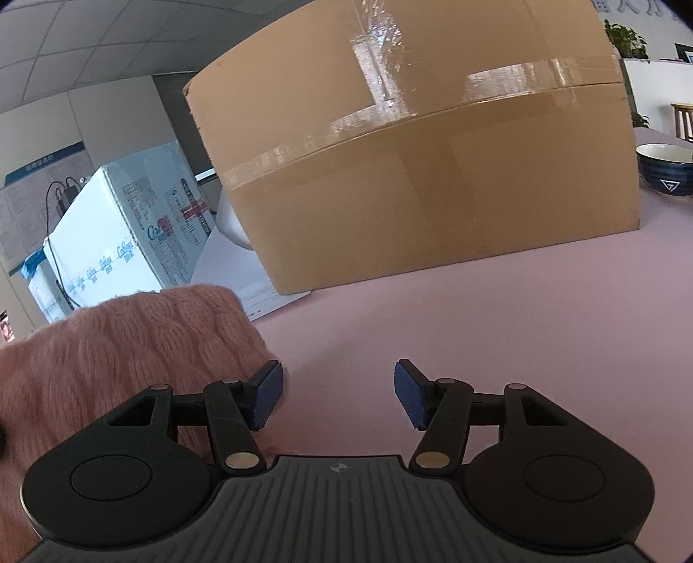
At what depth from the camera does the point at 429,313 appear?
0.822 ft

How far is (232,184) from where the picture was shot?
31.6 cm

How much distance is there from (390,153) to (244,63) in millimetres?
166

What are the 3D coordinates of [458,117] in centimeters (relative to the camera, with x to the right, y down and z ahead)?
(9.6, -13.8, 22.0)

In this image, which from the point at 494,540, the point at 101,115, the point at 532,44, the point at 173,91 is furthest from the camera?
the point at 173,91

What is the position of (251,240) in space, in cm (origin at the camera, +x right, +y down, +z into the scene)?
(-9.6, -5.4, 35.0)

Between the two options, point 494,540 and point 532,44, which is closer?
point 494,540

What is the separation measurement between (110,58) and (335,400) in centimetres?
342.4

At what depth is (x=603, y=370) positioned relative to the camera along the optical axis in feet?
0.436

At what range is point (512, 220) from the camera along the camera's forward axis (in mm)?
253

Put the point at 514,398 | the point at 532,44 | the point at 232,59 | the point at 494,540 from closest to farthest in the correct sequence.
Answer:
the point at 494,540
the point at 514,398
the point at 532,44
the point at 232,59

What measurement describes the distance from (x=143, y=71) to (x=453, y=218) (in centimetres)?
386.5

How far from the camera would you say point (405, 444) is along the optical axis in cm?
15.8

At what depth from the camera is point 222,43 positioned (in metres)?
2.781

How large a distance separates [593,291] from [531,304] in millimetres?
54

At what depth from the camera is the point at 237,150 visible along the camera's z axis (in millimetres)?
295

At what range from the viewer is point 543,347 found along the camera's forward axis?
170mm

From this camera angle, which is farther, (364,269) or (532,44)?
(364,269)

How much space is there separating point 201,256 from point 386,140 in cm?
38.1

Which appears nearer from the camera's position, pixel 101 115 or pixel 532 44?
pixel 532 44

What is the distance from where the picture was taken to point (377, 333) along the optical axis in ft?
0.839

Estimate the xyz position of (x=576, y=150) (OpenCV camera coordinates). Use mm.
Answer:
(197, -115, 195)

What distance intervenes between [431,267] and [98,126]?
11.098 ft
